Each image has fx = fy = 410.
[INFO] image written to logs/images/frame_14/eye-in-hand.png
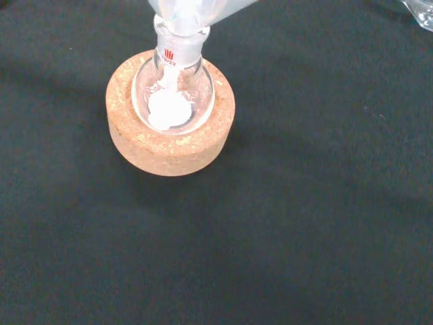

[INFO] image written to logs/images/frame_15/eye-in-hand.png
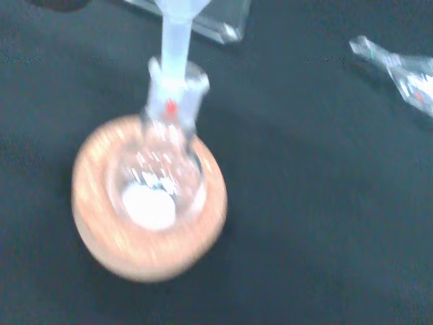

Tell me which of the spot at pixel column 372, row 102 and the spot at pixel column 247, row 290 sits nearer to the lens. the spot at pixel column 247, row 290
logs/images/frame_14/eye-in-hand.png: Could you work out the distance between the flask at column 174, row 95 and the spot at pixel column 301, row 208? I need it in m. 0.110 metres
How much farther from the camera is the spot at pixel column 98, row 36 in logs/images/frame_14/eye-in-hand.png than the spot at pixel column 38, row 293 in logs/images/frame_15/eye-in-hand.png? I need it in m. 0.097 metres
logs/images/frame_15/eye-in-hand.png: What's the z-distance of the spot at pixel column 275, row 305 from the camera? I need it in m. 0.241 metres
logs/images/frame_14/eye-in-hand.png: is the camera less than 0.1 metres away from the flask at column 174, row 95 no
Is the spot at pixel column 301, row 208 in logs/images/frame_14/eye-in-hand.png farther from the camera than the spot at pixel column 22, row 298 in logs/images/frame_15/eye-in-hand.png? yes
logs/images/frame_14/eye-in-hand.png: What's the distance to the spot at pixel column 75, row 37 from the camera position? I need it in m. 0.296 metres
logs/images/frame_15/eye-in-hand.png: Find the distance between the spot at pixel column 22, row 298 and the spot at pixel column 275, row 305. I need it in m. 0.134 metres
